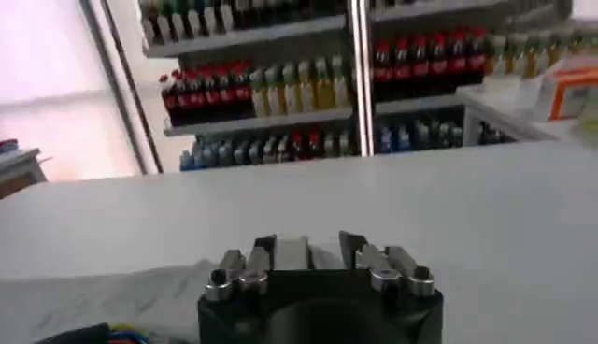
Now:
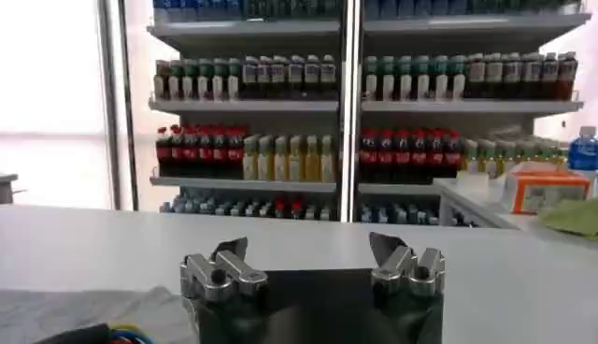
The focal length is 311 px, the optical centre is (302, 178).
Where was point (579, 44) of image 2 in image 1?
out of view
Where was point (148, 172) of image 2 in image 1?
[160, 124]
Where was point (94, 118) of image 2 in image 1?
[92, 76]
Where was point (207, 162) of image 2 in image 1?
[217, 105]
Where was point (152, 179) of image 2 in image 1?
[166, 131]
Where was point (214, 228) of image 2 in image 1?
[240, 181]
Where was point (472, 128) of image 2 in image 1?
[498, 21]
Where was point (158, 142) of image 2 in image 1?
[163, 92]
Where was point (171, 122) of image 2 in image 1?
[171, 68]
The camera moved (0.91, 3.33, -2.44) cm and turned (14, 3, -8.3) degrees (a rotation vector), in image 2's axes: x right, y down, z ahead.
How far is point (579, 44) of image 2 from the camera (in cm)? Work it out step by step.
Match in image 1: out of view, so can't triangulate
Depth by eye ≈ 153.3 cm
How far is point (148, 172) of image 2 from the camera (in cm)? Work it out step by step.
Match in image 1: (160, 124)
Lens distortion: small
Corrected for the turn = (160, 124) rotated by (-14, -3, 8.3) degrees = (147, 179)
Parallax in y = 179 − 172 = 7 px, too small to triangulate
Depth by eye ≈ 217.7 cm
